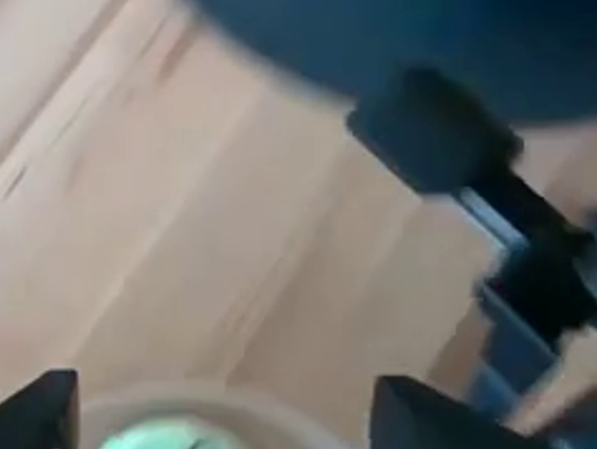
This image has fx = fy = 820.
Q1. please estimate depth for point 99,422
Don't use digits.
A1. Thirty-six centimetres

Q2. Point 313,291 and point 170,240: distance? Don't use digits.
A2. Seven centimetres

Q3. Point 124,34 vs point 527,238: how much deeper into the scene is the first? Don't use digits.
A3. Eighteen centimetres

Q4. Point 235,447 or point 313,291, farther from camera?
A4. Point 313,291

